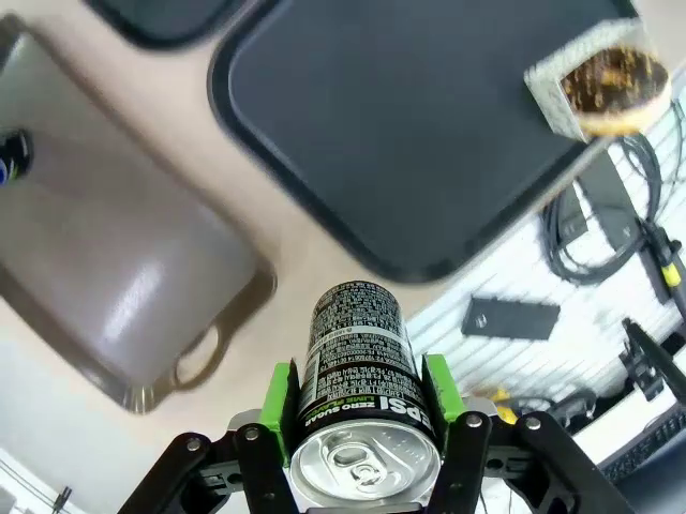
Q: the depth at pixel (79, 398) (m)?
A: Pixel (79, 398) is at a depth of 0.435m.
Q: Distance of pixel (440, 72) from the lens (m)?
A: In this image, the depth of pixel (440, 72) is roughly 0.268m.
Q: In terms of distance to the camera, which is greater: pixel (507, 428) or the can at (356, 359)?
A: Seen from the camera, of pixel (507, 428) and the can at (356, 359) the further one is the can at (356, 359).
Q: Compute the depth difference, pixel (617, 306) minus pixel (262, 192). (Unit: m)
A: The distance from the camera to pixel (617, 306) exceeds that to pixel (262, 192) by 0.231m.
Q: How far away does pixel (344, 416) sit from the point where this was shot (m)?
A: The camera's distance to pixel (344, 416) comes out to 0.106m.
